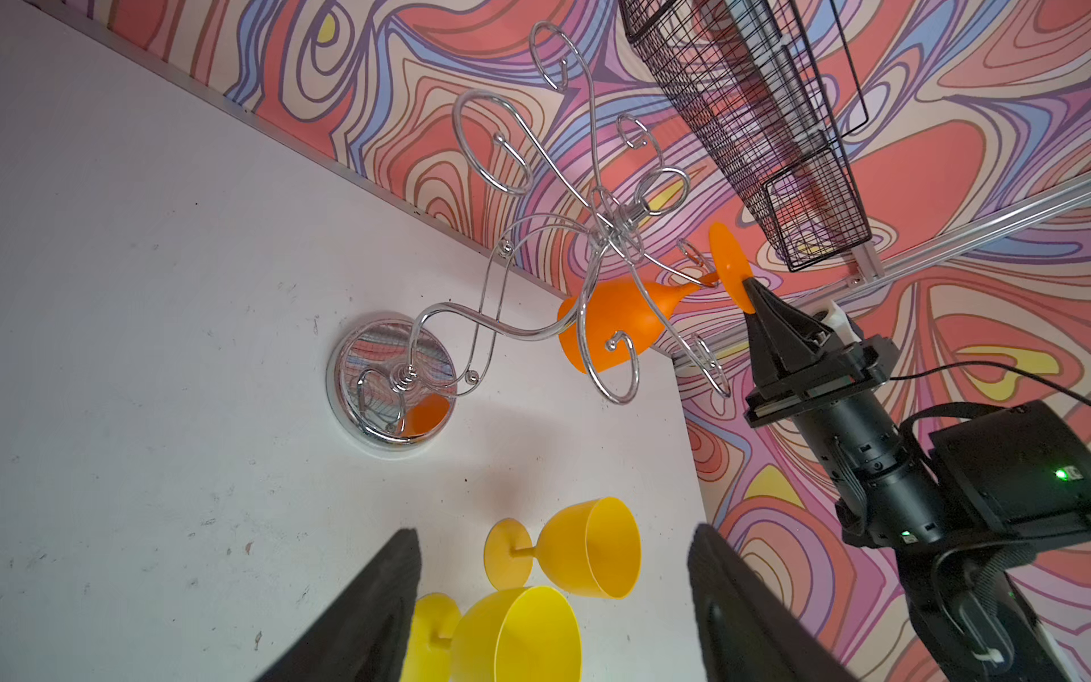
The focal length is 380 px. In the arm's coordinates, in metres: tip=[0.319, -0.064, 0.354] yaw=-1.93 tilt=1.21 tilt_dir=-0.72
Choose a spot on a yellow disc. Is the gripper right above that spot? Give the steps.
Yellow disc: at (506, 569)
Going straight down, the gripper lands at: (244, 598)
Gap right in the picture: about 0.252 m
Gap up in the picture: about 0.031 m
Picture right, in the arm's axes = (cos(yaw), sin(yaw)) = (cos(-1.93), sin(-1.93)) = (-0.352, -0.936)
Picture up, in the arm's axes = (-sin(yaw), cos(yaw)) = (0.936, -0.352)
Move = gap right * picture right + gap up * picture up = 0.252 * (-0.352, -0.936) + 0.031 * (0.936, -0.352) = (-0.060, -0.247) m
Goal = tip + move = (0.319, -0.064) + (-0.060, -0.247) = (0.259, -0.311) m
Length of the move = sqrt((-0.060)^2 + (-0.247)^2) = 0.254 m
Lined up (within 0.02 m)? 0.254 >= 0.02, so no
